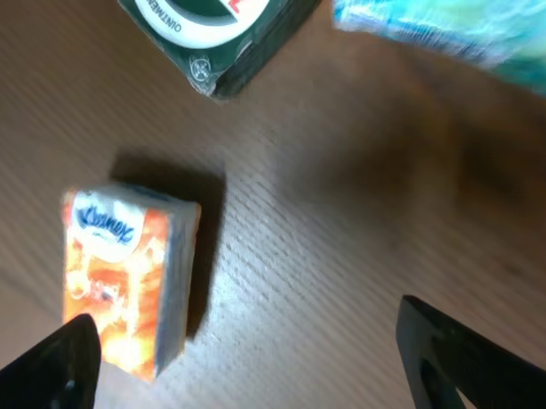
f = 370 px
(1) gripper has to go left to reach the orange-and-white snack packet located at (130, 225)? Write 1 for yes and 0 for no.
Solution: 1
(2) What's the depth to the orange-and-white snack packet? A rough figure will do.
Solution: The camera depth at the orange-and-white snack packet is 139 millimetres.
